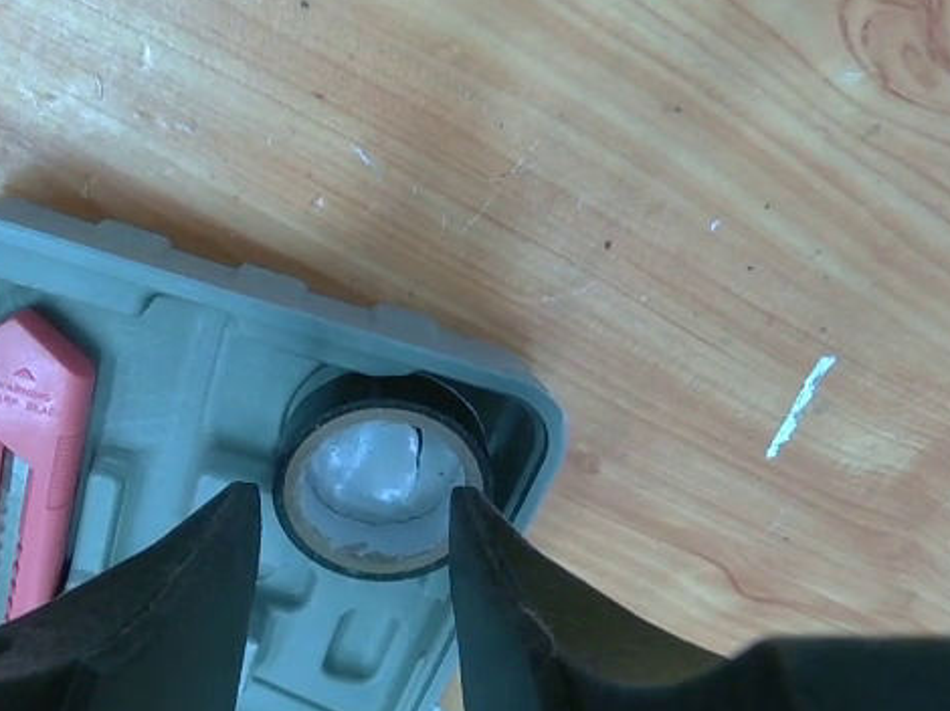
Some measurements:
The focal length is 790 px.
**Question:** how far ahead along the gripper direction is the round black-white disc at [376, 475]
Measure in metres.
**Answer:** approximately 0.010 m

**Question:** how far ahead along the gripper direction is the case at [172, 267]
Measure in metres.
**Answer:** approximately 0.022 m

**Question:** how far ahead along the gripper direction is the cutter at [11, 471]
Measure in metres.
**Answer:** approximately 0.011 m

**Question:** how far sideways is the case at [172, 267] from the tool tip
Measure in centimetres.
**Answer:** left 3.0 cm

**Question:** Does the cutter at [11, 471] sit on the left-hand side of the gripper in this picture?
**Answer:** yes

